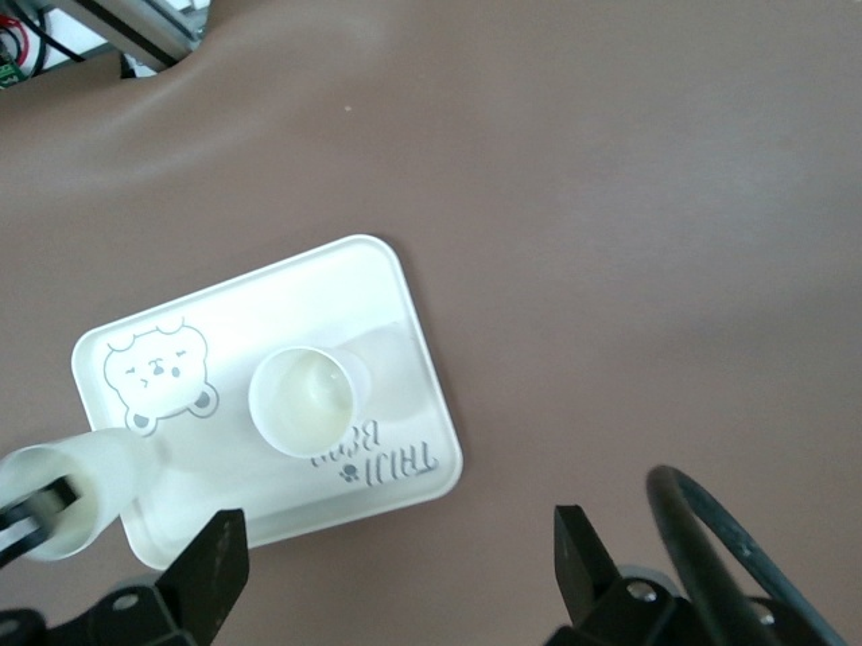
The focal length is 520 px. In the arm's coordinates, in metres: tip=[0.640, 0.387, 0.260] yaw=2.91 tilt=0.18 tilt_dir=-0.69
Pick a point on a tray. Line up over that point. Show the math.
Tray: at (166, 370)
Where the gripper would land: (469, 387)
Offset right in the image: about -0.265 m
Offset up in the image: about 0.012 m
Image right, in the arm's axes = (cos(yaw), sin(yaw)) = (cos(2.91), sin(2.91)) = (-0.973, 0.230)
Image up, in the arm's axes = (-sin(yaw), cos(yaw)) = (-0.230, -0.973)
Move = offset right * image right + offset up * image up = -0.265 * (-0.973, 0.230) + 0.012 * (-0.230, -0.973) = (0.255, -0.073) m
Goal = tip + move = (0.640, 0.387) + (0.255, -0.073) = (0.895, 0.314) m
Distance to move = sqrt(0.255^2 + (-0.073)^2) = 0.265 m
Lined up to begin with (within 0.02 m)? 0.265 >= 0.02, so no
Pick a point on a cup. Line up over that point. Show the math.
Cup: at (306, 390)
Where the gripper would land: (469, 387)
Offset right in the image: about -0.137 m
Offset up in the image: about -0.004 m
Image right, in the arm's axes = (cos(yaw), sin(yaw)) = (cos(2.91), sin(2.91)) = (-0.973, 0.230)
Image up, in the arm's axes = (-sin(yaw), cos(yaw)) = (-0.230, -0.973)
Move = offset right * image right + offset up * image up = -0.137 * (-0.973, 0.230) + (-0.004) * (-0.230, -0.973) = (0.134, -0.028) m
Goal = tip + move = (0.640, 0.387) + (0.134, -0.028) = (0.774, 0.359) m
Distance to move = sqrt(0.134^2 + (-0.028)^2) = 0.137 m
Lined up to begin with (within 0.02 m)? 0.137 >= 0.02, so no
